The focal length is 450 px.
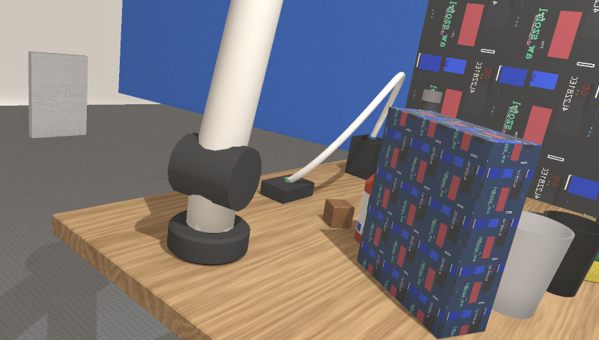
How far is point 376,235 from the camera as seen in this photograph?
586mm

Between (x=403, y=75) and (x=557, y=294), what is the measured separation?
1.487ft

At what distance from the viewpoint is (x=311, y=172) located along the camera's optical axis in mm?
1019

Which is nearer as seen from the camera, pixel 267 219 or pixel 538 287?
pixel 538 287

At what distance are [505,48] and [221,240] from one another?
99.2 centimetres

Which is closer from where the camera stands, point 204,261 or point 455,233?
point 455,233

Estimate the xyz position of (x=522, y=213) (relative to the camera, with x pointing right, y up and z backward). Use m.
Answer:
(0.288, -0.056, -0.587)

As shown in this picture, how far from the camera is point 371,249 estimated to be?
594 millimetres

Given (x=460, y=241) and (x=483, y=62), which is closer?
(x=460, y=241)

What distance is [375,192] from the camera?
590 mm

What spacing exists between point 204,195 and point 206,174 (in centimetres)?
3.1

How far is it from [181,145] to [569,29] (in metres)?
1.01

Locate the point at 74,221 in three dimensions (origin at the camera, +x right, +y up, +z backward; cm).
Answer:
(-30.2, -6.9, -60.9)

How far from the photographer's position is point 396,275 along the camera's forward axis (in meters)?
0.55

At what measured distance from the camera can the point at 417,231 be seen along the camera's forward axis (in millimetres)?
513

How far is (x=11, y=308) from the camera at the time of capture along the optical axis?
1508 mm

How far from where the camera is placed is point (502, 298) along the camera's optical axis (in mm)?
546
